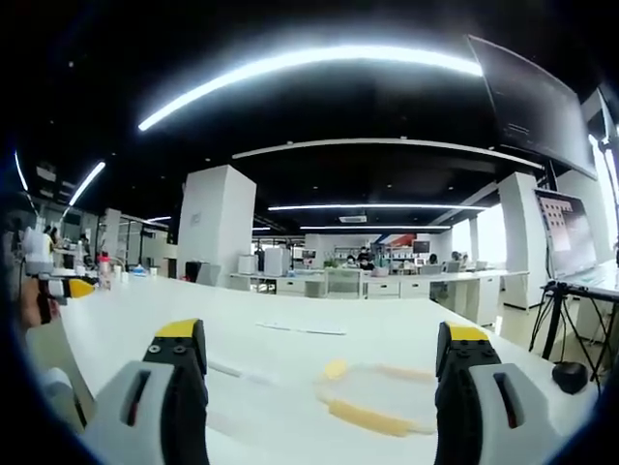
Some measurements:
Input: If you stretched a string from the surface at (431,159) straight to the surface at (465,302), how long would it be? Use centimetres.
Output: About 247.0 centimetres.
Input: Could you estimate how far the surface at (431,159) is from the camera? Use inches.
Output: About 120.3 inches.
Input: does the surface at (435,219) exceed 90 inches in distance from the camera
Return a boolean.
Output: True
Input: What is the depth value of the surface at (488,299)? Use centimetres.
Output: About 204.0 centimetres.
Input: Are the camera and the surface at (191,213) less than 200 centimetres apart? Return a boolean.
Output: False
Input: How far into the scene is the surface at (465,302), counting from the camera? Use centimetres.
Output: About 243.8 centimetres.
